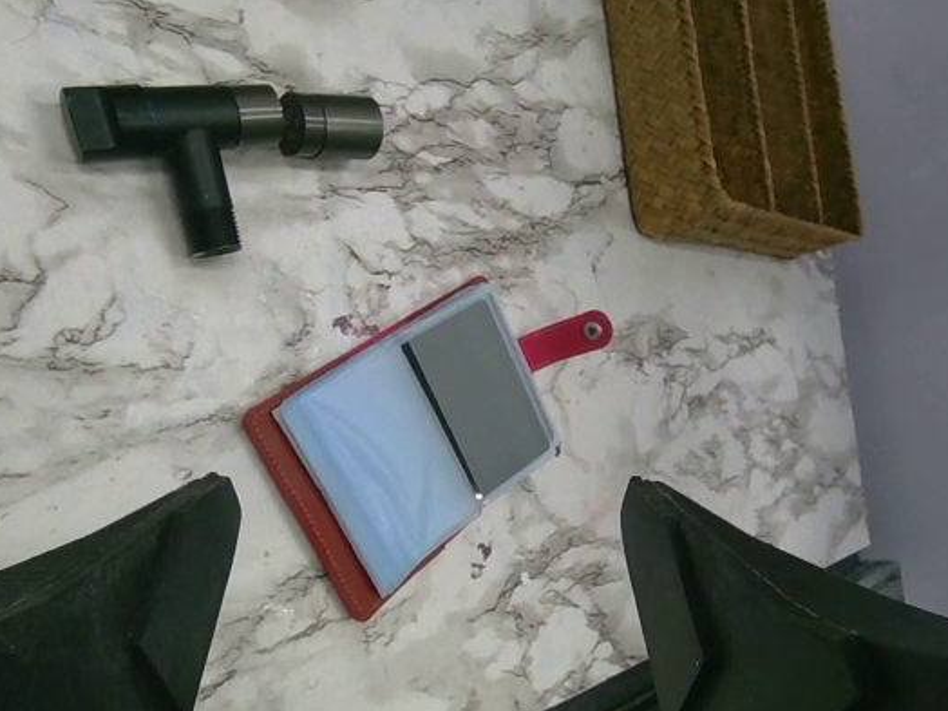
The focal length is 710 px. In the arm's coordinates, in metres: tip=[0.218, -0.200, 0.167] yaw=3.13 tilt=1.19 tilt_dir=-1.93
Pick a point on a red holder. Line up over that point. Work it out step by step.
Red holder: at (585, 333)
Where the gripper would land: (169, 515)
Error right in the image ≈ 0.199 m
Error up in the image ≈ 0.100 m
Image right, in the arm's axes = (cos(yaw), sin(yaw)) = (cos(3.13), sin(3.13)) = (-1.000, 0.012)
Image up, in the arm's axes = (-sin(yaw), cos(yaw)) = (-0.012, -1.000)
Move = error right × image right + error up × image up = 0.199 × (-1.000, 0.012) + 0.100 × (-0.012, -1.000) = (-0.200, -0.098) m
New position = tip + move = (0.218, -0.200) + (-0.200, -0.098) = (0.018, -0.298) m
Length of the move = √((-0.200)² + (-0.098)²) = 0.223 m
Lined up before the move (within 0.02 m)? 0.223 ≥ 0.02, so no
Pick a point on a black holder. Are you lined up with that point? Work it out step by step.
Black holder: at (183, 125)
Where the gripper would land: (169, 515)
Error right in the image ≈ -0.016 m
Error up in the image ≈ 0.140 m
Image right, in the arm's axes = (cos(yaw), sin(yaw)) = (cos(3.13), sin(3.13)) = (-1.000, 0.012)
Image up, in the arm's axes = (-sin(yaw), cos(yaw)) = (-0.012, -1.000)
Move = error right × image right + error up × image up = -0.016 × (-1.000, 0.012) + 0.140 × (-0.012, -1.000) = (0.014, -0.140) m
New position = tip + move = (0.218, -0.200) + (0.014, -0.140) = (0.232, -0.340) m
Length of the move = √(0.014² + (-0.140)²) = 0.141 m
Lined up (within 0.02 m)? 0.141 ≥ 0.02, so no
